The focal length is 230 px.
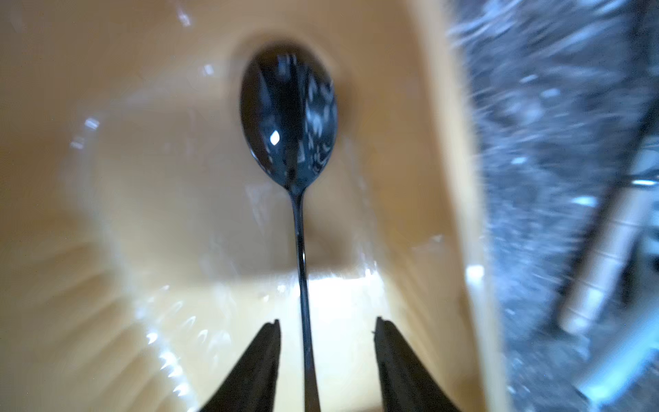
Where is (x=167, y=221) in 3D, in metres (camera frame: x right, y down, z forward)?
(-0.078, 0.010, 0.114)

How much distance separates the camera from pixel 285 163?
0.321 feet

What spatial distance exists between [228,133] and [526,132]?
0.138 metres

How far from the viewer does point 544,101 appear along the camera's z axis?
10.5 cm

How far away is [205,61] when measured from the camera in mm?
98

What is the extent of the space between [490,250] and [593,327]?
0.253 ft

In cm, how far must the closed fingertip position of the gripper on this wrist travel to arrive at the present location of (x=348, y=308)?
3.4

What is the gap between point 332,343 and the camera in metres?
0.130

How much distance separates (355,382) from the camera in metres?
0.136

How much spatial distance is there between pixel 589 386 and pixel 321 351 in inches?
6.39

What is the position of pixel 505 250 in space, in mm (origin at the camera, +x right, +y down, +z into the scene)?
(94, 24, 120)

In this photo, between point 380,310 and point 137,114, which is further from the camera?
point 380,310

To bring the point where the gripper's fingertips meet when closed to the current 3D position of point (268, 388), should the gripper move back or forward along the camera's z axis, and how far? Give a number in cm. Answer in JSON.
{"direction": "back", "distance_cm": 1.7}

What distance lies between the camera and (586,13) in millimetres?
97

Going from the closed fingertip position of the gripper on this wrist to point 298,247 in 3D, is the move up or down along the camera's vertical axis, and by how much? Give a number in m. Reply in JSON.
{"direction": "up", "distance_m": 0.028}

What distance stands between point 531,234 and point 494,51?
0.281ft

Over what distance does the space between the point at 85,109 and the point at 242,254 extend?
0.092 m

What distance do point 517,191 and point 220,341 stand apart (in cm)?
17.3

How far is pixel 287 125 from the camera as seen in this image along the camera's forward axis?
9.3 cm

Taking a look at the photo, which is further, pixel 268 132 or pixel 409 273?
pixel 409 273

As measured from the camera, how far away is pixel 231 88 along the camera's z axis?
0.101 m

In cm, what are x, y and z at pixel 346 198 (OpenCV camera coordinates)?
(1.1, -0.1, 11.5)

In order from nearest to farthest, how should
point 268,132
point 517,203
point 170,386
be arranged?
point 268,132
point 517,203
point 170,386

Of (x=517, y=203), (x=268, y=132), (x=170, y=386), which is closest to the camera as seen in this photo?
(x=268, y=132)

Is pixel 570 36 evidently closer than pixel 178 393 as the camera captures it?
Yes

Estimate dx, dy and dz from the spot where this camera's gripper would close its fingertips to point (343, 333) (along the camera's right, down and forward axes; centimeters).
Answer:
(1.1, 1.9, 3.4)

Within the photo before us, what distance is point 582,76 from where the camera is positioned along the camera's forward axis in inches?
4.04
